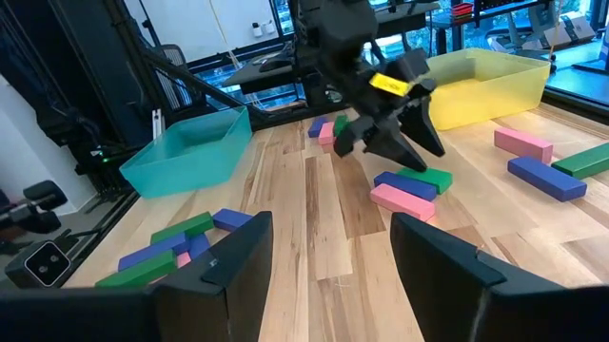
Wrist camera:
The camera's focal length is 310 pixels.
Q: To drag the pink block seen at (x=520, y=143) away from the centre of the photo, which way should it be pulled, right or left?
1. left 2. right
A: 2. right
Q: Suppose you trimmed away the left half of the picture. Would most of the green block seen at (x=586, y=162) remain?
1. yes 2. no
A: 1. yes
